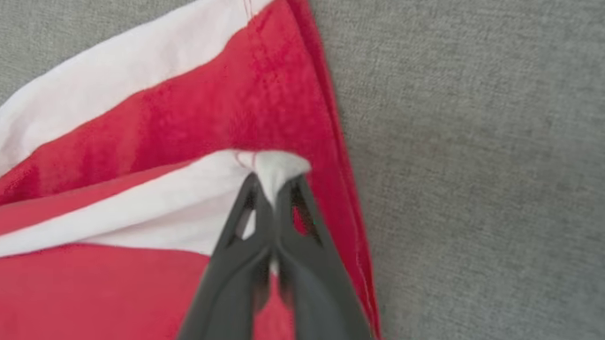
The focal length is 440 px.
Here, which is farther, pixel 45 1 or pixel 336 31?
pixel 45 1

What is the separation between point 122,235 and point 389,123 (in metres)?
0.12

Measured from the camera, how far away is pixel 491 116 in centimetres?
14.6

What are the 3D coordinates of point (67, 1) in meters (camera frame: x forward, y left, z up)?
(0.201, 0.116, 0.083)

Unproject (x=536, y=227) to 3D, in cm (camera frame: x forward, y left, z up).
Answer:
(14.4, -7.2, -1.8)

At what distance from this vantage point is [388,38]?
0.15 m

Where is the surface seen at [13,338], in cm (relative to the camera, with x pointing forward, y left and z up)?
(21.6, 15.0, -8.9)

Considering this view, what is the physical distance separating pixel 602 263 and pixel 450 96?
0.07 meters

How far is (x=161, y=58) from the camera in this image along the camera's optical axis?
183mm

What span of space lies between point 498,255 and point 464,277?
0.043 ft

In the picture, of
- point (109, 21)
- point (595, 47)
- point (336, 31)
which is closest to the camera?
point (595, 47)

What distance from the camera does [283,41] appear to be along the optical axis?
162 mm

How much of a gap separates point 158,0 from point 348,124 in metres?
0.10

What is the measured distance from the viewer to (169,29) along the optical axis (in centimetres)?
17.9

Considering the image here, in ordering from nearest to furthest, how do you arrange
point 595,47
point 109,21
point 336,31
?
point 595,47, point 336,31, point 109,21

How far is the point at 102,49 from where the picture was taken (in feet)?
0.63

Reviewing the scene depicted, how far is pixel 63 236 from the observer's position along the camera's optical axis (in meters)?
0.19

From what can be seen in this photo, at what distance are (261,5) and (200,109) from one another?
0.05 m

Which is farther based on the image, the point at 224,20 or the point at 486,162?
the point at 224,20

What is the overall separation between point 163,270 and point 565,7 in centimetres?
17.3

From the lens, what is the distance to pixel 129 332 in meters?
0.19

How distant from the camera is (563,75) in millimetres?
139
